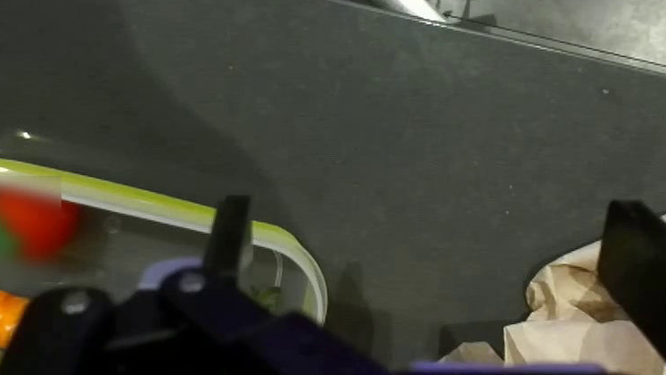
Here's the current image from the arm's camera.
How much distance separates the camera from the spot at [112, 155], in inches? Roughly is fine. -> 14 inches
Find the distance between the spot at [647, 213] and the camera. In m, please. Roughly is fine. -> 0.15 metres
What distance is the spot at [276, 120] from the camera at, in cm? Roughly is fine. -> 35 centimetres
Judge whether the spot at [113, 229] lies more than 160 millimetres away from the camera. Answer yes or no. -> yes
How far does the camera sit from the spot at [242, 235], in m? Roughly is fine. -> 0.13 metres
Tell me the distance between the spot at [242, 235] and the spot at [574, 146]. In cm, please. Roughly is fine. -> 27 centimetres
